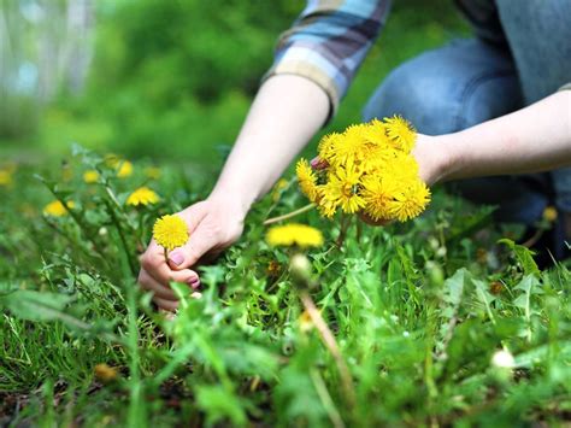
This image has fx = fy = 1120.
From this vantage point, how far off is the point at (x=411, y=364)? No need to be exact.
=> Approximately 104 cm.
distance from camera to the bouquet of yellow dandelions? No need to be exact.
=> Approximately 116 cm.
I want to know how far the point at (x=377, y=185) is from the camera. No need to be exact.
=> Approximately 115 cm.
